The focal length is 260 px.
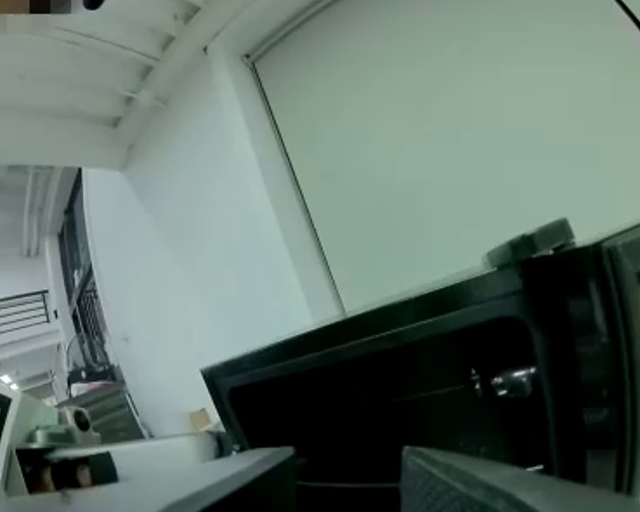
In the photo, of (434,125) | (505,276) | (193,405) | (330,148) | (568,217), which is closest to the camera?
(505,276)

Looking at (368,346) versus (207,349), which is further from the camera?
(207,349)

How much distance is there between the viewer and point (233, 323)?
1.175 m

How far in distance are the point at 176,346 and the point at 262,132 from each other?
1287mm

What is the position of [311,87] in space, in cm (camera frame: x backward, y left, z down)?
(-120.0, 5.3, -80.4)

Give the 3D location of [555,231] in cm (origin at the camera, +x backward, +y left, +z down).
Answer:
(-10.5, -11.7, -1.9)

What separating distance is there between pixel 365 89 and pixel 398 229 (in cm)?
62.8

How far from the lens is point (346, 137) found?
3.632 feet

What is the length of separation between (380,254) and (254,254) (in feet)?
1.700

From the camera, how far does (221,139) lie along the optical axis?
1223mm

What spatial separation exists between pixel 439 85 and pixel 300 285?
0.940m

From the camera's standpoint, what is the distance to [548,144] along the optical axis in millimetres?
714

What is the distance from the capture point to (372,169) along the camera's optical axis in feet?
3.441

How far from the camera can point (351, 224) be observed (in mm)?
1092

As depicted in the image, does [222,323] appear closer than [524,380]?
No

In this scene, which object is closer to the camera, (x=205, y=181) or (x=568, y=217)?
(x=568, y=217)

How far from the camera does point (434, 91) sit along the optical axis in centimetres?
91.9

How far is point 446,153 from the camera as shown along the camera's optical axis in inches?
35.46

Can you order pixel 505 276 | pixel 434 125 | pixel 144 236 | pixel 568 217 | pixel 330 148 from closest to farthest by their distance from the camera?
1. pixel 505 276
2. pixel 568 217
3. pixel 434 125
4. pixel 330 148
5. pixel 144 236

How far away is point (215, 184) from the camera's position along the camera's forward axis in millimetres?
1231

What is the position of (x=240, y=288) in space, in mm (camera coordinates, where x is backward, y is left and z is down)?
(-1144, 355, 138)

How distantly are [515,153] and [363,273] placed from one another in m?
0.729

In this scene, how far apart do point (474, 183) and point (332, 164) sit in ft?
1.901
